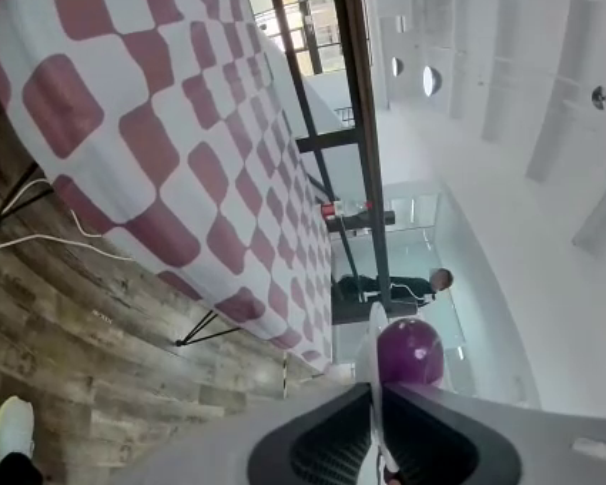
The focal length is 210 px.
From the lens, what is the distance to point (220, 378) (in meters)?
1.207

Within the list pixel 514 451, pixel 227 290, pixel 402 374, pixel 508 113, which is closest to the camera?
pixel 514 451

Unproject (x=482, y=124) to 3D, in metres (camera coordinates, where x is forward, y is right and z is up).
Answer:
(3.042, 3.194, 2.486)

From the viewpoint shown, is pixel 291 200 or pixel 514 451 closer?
pixel 514 451

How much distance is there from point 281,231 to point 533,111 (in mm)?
4195

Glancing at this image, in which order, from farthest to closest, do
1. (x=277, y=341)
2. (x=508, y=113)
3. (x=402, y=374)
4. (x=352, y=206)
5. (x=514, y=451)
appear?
(x=508, y=113) > (x=352, y=206) > (x=277, y=341) > (x=402, y=374) > (x=514, y=451)

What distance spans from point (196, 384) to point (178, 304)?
0.441 meters

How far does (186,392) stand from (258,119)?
1.247 metres

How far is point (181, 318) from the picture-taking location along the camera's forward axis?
111.2cm

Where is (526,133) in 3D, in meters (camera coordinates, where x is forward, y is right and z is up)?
(2.130, 3.301, 1.997)

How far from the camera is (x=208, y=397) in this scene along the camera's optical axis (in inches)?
42.10

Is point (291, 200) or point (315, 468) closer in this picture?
point (315, 468)

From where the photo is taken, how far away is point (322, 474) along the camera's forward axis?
0.055m

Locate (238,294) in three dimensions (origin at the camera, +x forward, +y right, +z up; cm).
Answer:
(37.9, -11.5, -8.8)

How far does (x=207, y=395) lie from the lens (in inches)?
41.98

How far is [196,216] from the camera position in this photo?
0.315m

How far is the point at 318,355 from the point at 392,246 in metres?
4.612

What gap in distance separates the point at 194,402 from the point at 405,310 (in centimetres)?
199.2

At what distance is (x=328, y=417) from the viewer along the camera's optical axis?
65 mm

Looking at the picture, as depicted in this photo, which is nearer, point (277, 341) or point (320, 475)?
point (320, 475)

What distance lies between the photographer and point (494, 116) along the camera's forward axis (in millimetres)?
2816

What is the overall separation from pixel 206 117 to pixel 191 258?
0.771 feet

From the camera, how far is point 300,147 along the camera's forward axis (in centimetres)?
94.3
